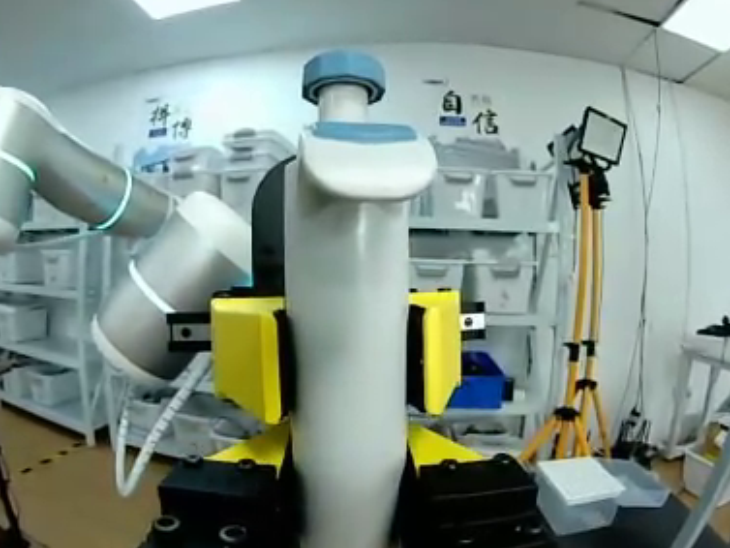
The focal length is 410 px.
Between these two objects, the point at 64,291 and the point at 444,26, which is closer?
the point at 64,291

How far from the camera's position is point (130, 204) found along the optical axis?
51.7 cm

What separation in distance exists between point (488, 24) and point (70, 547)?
11.113ft

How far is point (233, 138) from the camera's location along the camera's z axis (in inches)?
74.34

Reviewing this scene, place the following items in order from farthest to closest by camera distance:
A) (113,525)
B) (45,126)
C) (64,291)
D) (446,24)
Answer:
(446,24)
(64,291)
(113,525)
(45,126)

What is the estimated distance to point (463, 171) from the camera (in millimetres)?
1795

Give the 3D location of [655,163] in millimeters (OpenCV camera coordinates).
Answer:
(1981, -750, 2193)

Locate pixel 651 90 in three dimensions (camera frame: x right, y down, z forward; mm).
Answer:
(2081, -1325, 2193)

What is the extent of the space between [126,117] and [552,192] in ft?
9.494

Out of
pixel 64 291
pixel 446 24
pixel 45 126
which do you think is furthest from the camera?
pixel 446 24

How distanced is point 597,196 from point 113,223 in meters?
1.955

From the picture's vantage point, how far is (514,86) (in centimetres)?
228.8

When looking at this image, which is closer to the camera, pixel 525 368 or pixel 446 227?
pixel 446 227

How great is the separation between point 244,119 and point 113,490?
2326mm

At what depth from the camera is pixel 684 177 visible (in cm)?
216.8

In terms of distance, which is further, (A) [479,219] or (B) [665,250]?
(B) [665,250]

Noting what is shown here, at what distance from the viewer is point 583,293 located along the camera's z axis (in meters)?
1.584

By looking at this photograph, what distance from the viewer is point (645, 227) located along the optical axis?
2.197m

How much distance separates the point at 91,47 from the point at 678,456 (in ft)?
15.866

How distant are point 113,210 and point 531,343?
7.053 ft

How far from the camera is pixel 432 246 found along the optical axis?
216.2 cm

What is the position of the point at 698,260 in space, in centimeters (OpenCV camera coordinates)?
(233.3, -9.9, 215.3)

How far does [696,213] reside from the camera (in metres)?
2.158
